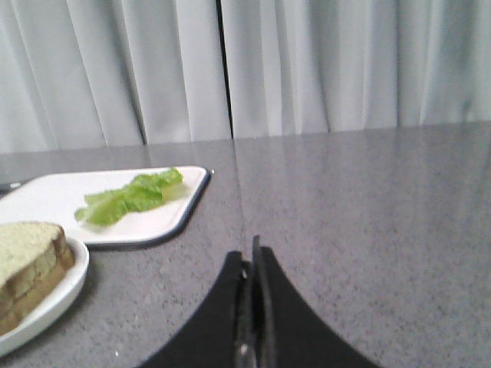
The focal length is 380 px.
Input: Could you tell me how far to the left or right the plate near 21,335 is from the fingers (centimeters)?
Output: 16.5 cm left
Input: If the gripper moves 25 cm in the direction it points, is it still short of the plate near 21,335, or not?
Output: no
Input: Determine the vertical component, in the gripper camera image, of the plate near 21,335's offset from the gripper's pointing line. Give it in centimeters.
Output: 13.6 cm down
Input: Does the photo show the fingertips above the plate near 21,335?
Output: yes
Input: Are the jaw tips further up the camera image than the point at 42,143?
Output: no
